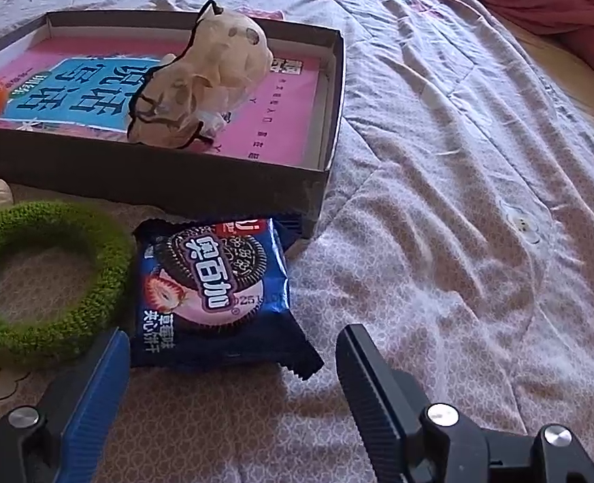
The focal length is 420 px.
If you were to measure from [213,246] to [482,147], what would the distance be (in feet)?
0.723

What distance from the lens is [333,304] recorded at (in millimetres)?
167

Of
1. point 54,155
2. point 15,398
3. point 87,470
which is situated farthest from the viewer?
point 54,155

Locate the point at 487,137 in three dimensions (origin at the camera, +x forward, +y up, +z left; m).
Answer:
(0.293, 0.077, -0.149)

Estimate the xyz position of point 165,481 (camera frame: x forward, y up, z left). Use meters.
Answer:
(0.112, -0.077, 0.039)

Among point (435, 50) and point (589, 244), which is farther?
point (435, 50)

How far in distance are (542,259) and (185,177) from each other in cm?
19.4

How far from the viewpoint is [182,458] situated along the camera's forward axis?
0.389ft

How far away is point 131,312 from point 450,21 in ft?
1.893

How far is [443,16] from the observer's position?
522 millimetres

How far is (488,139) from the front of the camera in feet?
0.957

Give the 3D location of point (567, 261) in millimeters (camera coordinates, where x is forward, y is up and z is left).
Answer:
(210, -13, -161)

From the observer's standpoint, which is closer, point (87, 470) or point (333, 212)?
point (87, 470)

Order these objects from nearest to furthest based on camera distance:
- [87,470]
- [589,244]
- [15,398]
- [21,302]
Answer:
[87,470], [15,398], [21,302], [589,244]

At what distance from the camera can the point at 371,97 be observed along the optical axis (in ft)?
1.024

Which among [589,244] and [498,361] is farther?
[589,244]

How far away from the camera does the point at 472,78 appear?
0.383m

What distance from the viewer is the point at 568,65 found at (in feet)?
1.753

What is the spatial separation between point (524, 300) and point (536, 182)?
0.385 ft

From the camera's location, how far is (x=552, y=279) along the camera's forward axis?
0.198 m

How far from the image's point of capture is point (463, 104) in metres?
0.330

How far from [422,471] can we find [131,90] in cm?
29.0

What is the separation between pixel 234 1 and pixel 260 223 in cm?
41.8
